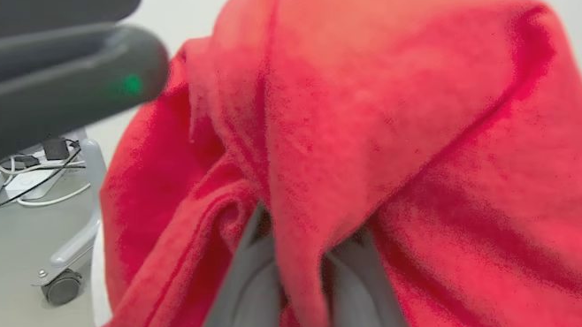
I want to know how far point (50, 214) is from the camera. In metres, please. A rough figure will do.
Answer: 1.08 m.
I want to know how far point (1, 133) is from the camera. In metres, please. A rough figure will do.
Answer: 0.08 m.
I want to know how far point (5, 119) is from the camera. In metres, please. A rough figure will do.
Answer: 0.08 m.
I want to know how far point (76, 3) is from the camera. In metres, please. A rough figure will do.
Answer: 0.08 m.
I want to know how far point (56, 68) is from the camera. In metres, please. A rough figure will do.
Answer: 0.08 m.
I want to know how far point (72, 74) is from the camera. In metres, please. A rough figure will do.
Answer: 0.08 m.
